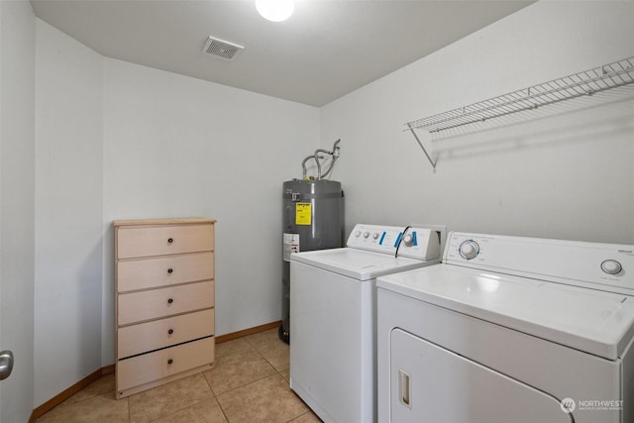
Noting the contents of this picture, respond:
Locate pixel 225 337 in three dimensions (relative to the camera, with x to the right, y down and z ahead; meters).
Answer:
(-0.82, 1.12, 2.48)

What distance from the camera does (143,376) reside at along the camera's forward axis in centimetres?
178

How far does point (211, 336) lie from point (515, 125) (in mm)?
2389

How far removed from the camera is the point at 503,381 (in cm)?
82

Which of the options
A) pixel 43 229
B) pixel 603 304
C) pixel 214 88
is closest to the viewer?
pixel 603 304

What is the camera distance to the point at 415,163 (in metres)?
2.06

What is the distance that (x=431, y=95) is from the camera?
6.39 feet

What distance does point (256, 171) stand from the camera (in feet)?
8.70

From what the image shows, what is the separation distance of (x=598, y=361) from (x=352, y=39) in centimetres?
191

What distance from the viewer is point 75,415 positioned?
159 centimetres

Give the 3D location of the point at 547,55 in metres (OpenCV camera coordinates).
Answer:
(1.18, -0.80, 1.43)

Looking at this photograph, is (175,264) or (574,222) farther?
(175,264)

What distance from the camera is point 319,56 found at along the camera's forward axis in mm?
2012

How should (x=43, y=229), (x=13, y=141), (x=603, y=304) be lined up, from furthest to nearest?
(x=43, y=229) > (x=13, y=141) > (x=603, y=304)

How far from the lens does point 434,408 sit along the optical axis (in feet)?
3.25

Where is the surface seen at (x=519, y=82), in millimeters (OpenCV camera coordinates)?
(1109, -705, 1523)

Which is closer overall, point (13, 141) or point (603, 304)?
point (603, 304)

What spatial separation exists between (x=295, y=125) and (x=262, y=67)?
78 cm

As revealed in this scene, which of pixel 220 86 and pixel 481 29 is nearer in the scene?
pixel 481 29

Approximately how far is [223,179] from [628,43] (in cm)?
257

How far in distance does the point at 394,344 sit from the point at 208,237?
1.45 metres

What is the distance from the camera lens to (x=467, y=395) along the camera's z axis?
904mm

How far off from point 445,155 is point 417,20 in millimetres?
827
